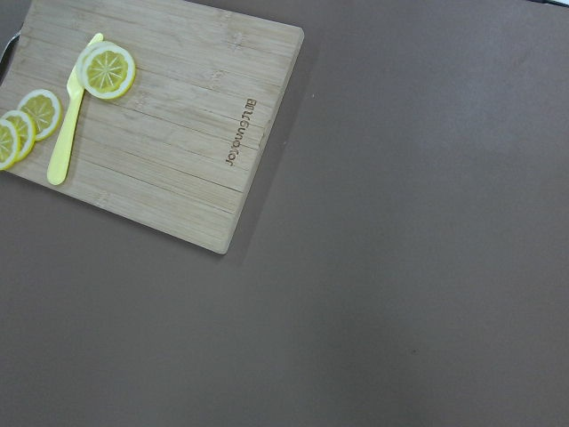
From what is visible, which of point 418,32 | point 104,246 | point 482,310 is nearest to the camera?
point 482,310

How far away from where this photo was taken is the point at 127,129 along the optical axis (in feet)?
1.431

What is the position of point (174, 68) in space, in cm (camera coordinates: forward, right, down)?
(43.4, -11.7, -15.1)

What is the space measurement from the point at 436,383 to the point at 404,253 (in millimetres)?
117

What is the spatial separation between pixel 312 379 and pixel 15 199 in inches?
15.26

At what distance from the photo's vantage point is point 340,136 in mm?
405

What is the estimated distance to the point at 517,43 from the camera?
381 millimetres

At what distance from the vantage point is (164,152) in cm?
42.5

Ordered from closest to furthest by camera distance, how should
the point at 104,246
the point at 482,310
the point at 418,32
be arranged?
the point at 482,310 → the point at 418,32 → the point at 104,246

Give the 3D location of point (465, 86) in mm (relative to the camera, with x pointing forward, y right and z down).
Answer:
(386, 169, -118)

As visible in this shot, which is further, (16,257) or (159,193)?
(16,257)

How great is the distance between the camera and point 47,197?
465 millimetres

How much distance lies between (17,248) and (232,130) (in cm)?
28.5

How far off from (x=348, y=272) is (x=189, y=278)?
0.525ft

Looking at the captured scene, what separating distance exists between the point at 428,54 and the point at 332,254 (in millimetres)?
215

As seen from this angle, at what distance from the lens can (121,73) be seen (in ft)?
1.432

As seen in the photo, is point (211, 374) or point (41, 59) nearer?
point (211, 374)

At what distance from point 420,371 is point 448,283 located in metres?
0.082

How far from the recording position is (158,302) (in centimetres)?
42.3

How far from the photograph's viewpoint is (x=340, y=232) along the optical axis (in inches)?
15.53

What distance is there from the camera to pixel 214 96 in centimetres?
42.1

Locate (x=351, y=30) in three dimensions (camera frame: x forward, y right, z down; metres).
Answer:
(0.415, 0.067, -0.183)

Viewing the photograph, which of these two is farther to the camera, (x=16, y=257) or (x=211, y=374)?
(x=16, y=257)
